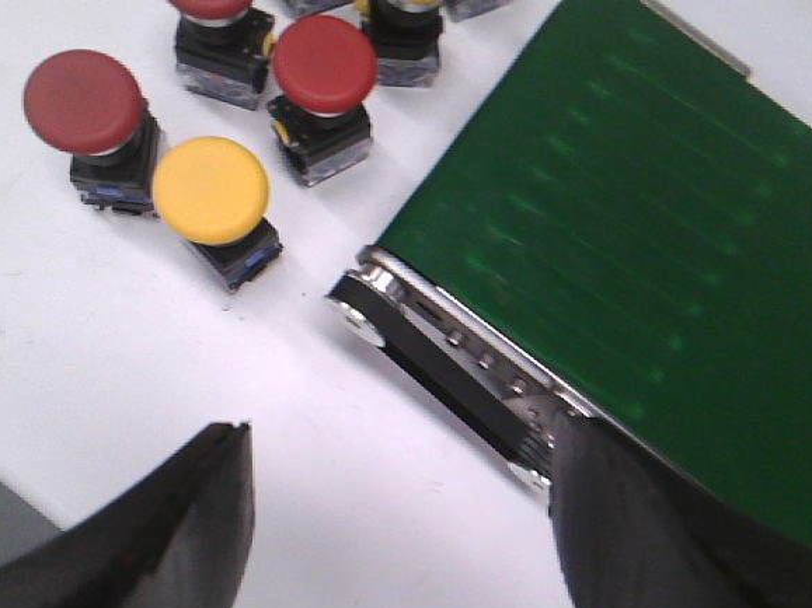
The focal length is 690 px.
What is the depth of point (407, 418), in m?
0.304
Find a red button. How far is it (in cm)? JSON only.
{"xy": [84, 105], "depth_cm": 23.7}
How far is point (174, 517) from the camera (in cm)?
8.3
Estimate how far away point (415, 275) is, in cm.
24.3
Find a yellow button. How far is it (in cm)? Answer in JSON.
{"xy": [209, 188], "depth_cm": 23.9}
